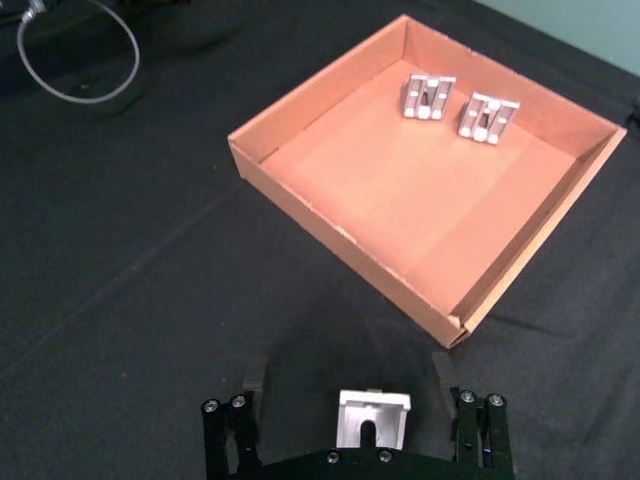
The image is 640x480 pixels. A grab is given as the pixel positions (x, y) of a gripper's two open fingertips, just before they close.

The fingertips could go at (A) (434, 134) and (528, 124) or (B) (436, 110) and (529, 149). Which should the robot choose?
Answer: A

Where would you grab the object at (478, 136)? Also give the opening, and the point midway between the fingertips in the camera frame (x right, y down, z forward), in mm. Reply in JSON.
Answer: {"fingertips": [[443, 119], [520, 138]], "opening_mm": 61, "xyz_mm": [130, -90, 314]}

